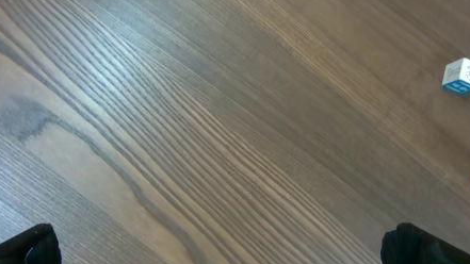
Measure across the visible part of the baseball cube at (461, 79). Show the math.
True size ≈ 4.5 cm
Edge pixels: (459, 94), (466, 58)
Size in pixels = √((466 - 459)² + (94 - 58)²) = 37 px
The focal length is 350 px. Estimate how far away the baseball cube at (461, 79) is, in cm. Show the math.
Depth = focal length × true size / size in pixels = 350 × 4.5 / 37 = 42.6 cm
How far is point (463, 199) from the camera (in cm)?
41.8
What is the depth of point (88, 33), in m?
0.381
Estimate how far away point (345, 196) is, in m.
0.395
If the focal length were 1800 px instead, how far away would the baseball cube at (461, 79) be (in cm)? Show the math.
Depth = focal length × true size / size in pixels = 1800 × 4.5 / 37 = 218.9 cm
